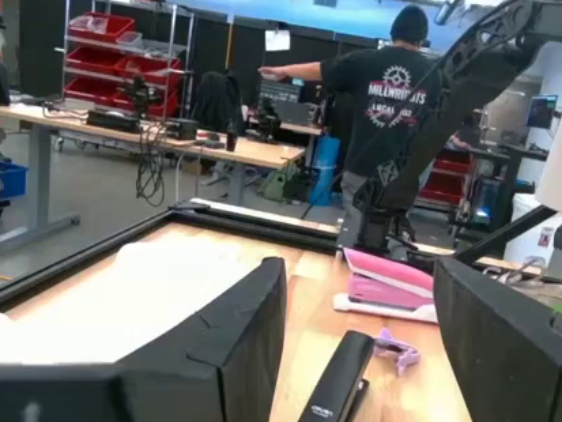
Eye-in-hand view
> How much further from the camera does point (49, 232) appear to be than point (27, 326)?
around 2.59m
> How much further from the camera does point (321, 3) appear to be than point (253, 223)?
around 4.30m
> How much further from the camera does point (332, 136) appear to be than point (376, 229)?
around 3.91m
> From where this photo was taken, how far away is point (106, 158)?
around 5.21m
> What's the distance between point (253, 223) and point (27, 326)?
around 0.45m
